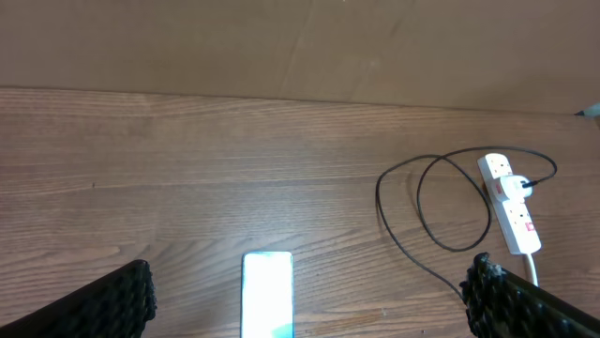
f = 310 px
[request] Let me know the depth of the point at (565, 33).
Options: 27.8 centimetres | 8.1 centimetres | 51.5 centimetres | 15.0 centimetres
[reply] 51.5 centimetres
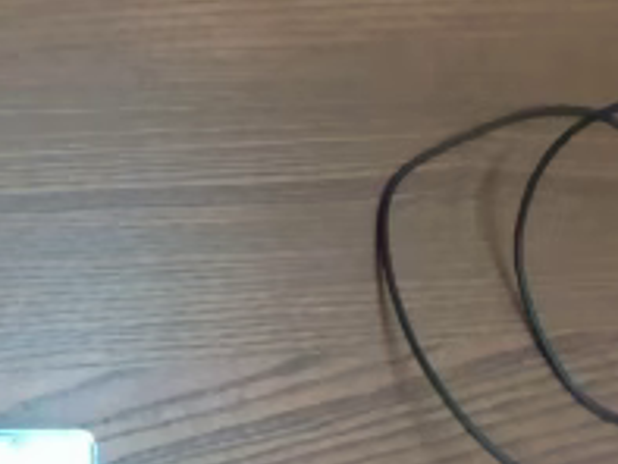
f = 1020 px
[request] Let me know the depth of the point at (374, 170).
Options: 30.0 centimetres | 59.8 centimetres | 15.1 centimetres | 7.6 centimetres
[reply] 59.8 centimetres
